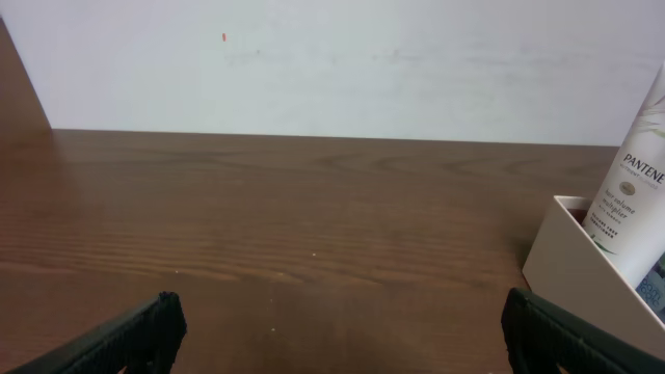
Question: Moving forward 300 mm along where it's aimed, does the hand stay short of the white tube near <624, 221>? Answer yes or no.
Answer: No

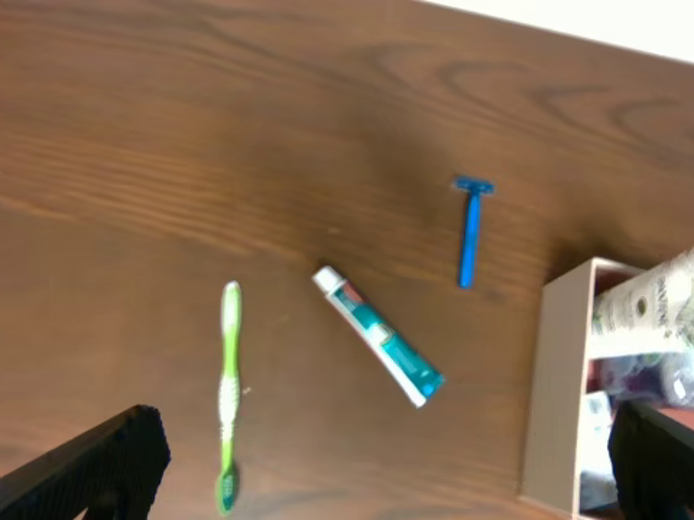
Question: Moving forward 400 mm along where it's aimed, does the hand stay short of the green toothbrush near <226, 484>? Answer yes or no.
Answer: No

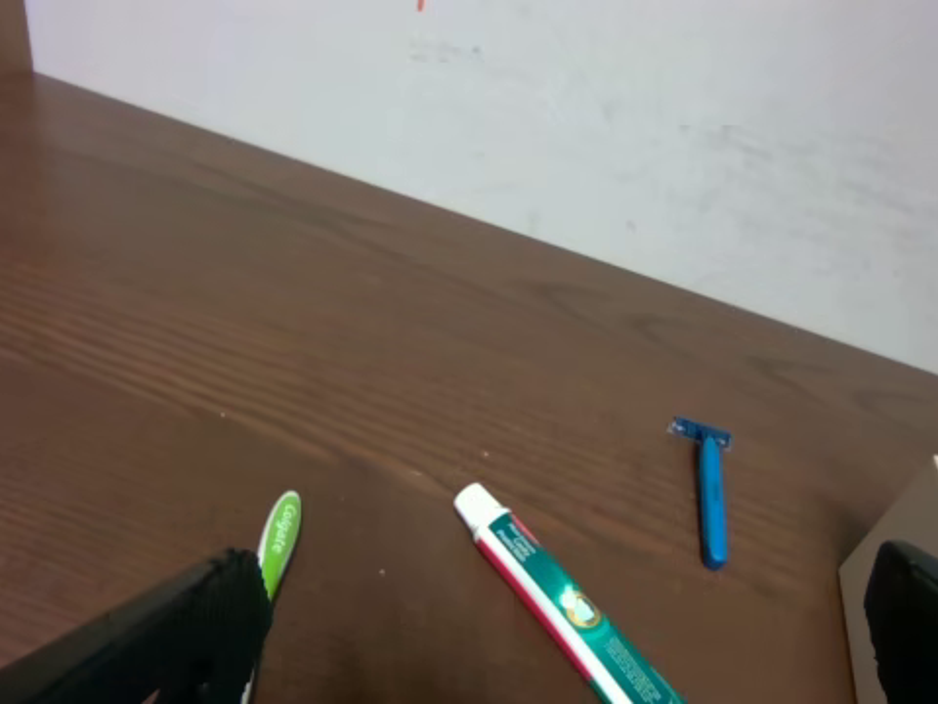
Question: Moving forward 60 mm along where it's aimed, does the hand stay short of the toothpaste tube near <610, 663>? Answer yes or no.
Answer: Yes

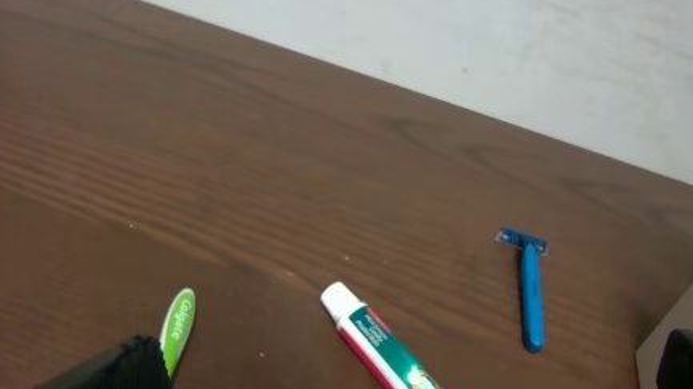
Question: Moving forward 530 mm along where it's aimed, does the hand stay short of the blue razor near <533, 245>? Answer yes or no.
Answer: No

